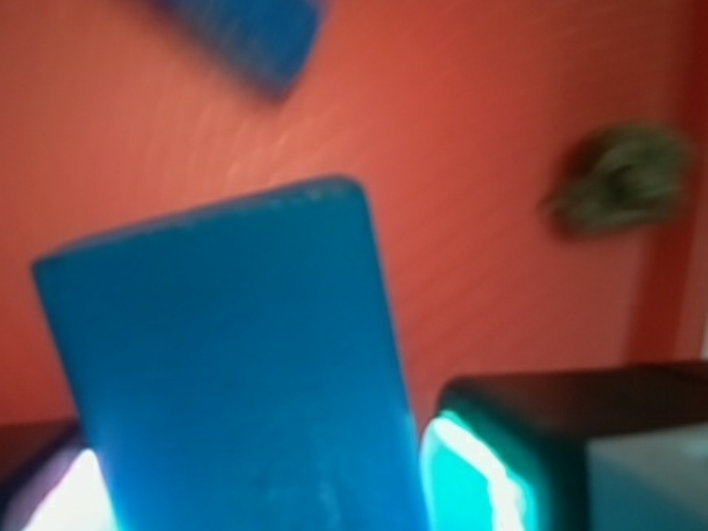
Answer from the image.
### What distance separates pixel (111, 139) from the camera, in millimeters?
Estimated at 146 millimeters.

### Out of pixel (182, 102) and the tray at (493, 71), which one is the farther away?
Farther: the tray at (493, 71)

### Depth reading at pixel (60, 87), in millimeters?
Roughly 142 millimeters.

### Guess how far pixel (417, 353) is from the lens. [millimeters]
That's 168 millimeters.

